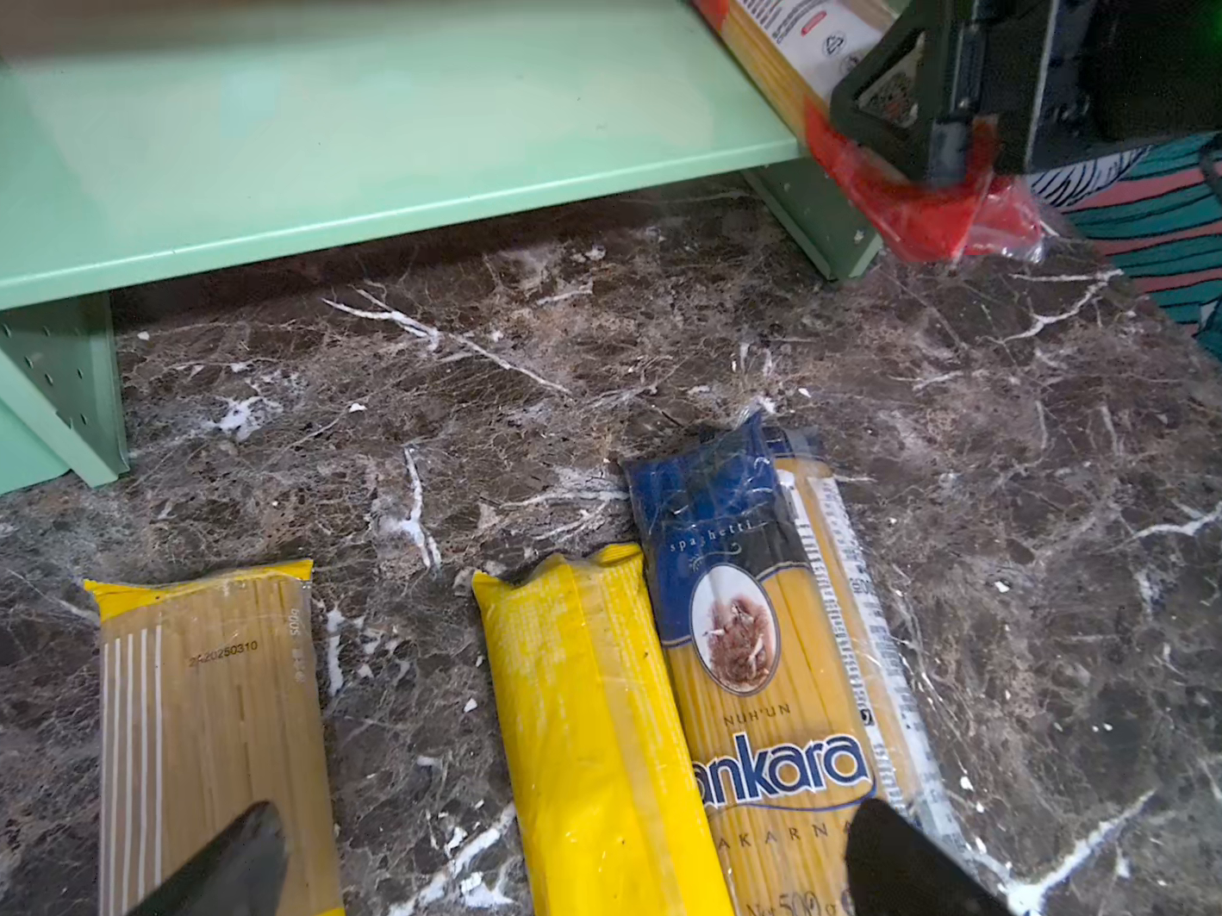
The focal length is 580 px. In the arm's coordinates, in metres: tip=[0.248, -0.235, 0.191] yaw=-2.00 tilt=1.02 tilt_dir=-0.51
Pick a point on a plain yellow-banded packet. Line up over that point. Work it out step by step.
Plain yellow-banded packet: at (213, 738)
Spot straight below the gripper: (497, 863)
Error right in the picture ≈ -0.116 m
Error up in the picture ≈ 0.040 m
Picture right, in the arm's axes = (cos(yaw), sin(yaw)) = (cos(-2.00), sin(-2.00)) = (-0.416, -0.909)
Picture up, in the arm's axes = (-sin(yaw), cos(yaw)) = (0.909, -0.416)
Move = error right × picture right + error up × picture up = -0.116 × (-0.416, -0.909) + 0.040 × (0.909, -0.416) = (0.085, 0.089) m
Target = tip + move = (0.248, -0.235) + (0.085, 0.089) = (0.333, -0.146) m
Distance to move = √(0.085² + 0.089²) = 0.123 m
Lined up to begin with (within 0.02 m)? 0.123 ≥ 0.02, so no
